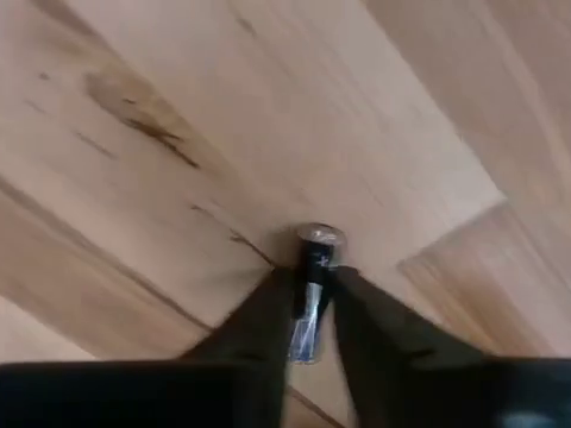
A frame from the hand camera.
[request] the depth at the single battery at (309, 293) in centimeters? Round it. Leave out the unit.
[reply] 10
[request] Does the spot at (233, 41) lie farther from the camera than the spot at (539, 306)?
[reply] Nope.
[request] I need the actual distance from the spot at (130, 326) to the single battery at (309, 293), not the on-screen one. Use centimeters. Round it. Leave out the unit.
[reply] 5
[request] The spot at (539, 306) to the spot at (328, 30), how far in centimeters? Round it. Leave out the unit.
[reply] 8
[request] Find the distance between the spot at (29, 121) and the camera. Use centimeters. Round it. Leave out the unit.
[reply] 8
[request] From this vantage point, how far off is the spot at (115, 80) in centimeters? Round it. Leave out the unit.
[reply] 8
[request] How far does the camera sit from the spot at (328, 30) in centimeters? Round it. Leave out the unit.
[reply] 7
[request] So how far away from us is the spot at (130, 326) in this picture in centimeters? Round it. Leave out the unit.
[reply] 11
